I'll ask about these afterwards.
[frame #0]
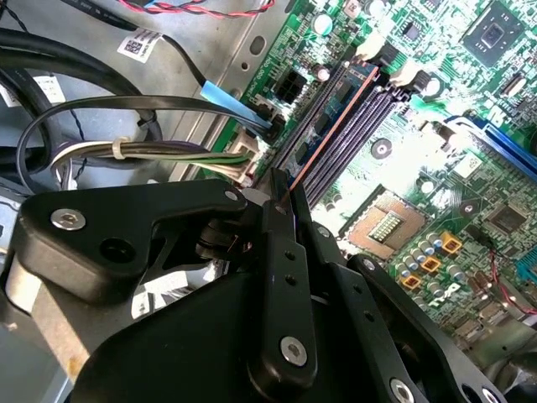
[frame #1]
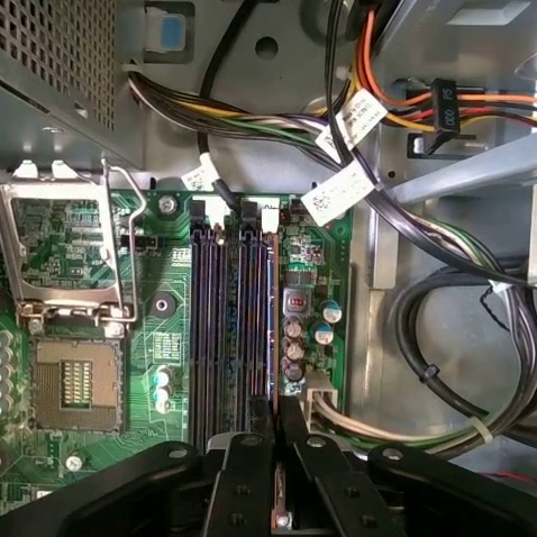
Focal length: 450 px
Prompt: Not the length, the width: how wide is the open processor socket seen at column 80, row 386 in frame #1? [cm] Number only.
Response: 3.8

